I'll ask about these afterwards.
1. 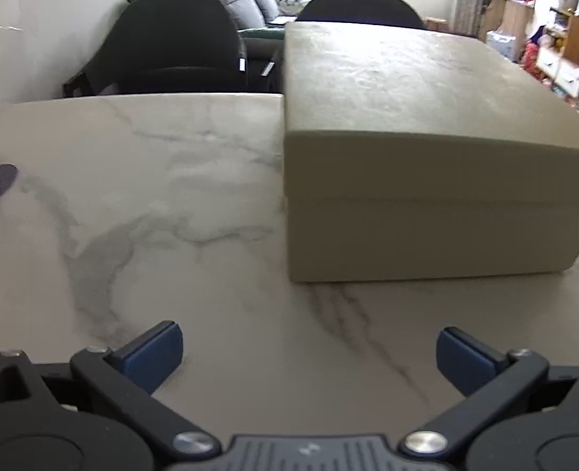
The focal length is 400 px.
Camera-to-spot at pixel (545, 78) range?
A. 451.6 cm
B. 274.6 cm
B
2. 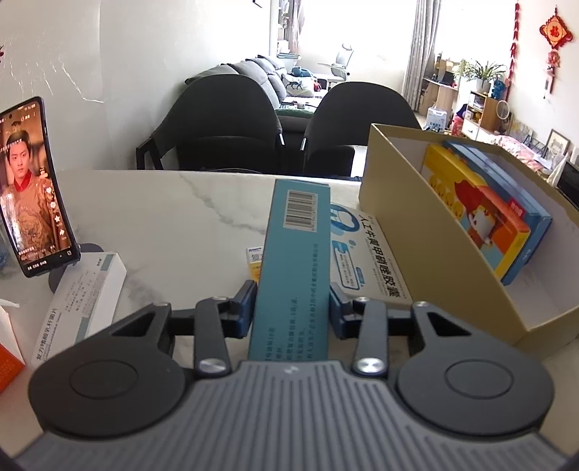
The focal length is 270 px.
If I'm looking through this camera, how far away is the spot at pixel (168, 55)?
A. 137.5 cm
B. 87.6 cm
B
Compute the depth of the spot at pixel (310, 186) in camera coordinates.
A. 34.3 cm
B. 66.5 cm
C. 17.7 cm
C
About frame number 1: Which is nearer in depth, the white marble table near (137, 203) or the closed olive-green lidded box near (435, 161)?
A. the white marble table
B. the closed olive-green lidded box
B
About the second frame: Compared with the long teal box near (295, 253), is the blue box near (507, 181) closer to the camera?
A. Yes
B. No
B
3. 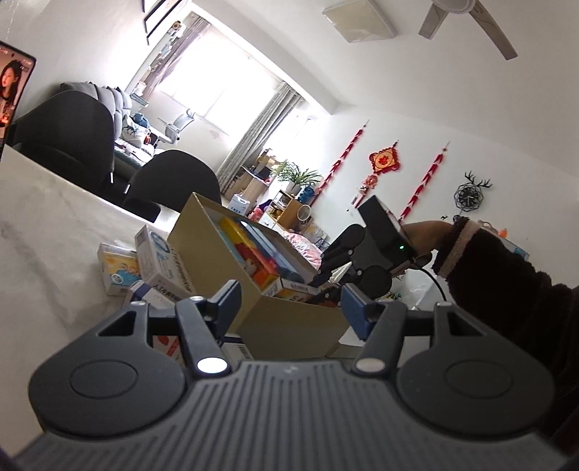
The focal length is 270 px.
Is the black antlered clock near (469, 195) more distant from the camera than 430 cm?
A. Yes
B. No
B
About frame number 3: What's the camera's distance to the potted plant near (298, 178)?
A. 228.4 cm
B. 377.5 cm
B
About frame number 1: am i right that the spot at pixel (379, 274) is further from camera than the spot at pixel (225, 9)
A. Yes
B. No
B
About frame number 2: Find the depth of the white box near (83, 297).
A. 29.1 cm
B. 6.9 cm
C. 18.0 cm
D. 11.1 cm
C
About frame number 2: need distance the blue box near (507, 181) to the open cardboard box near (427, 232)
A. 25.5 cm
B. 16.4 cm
B
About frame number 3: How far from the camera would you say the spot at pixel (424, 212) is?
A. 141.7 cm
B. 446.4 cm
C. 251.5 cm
C
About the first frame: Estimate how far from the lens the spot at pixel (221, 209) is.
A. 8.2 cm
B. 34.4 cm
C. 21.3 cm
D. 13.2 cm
B
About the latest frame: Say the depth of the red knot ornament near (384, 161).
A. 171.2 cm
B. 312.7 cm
B
